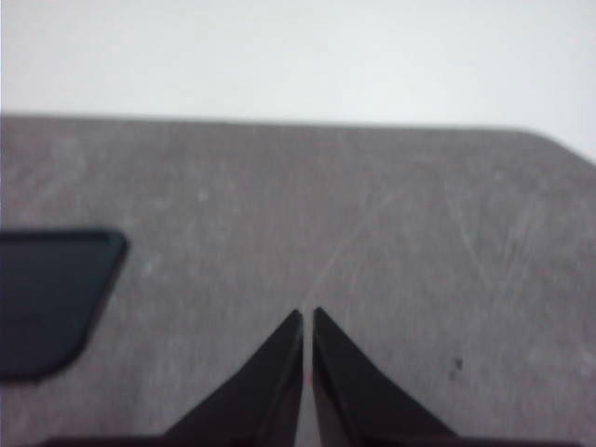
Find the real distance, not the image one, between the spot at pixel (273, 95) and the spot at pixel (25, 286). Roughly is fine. about 0.48 m
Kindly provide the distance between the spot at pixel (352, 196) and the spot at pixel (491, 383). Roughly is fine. about 0.26 m
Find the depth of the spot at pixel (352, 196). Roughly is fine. about 0.49 m
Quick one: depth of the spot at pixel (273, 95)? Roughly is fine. about 0.69 m
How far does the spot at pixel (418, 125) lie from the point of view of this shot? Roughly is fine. about 0.74 m
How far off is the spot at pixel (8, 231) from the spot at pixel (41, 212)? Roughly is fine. about 0.04 m
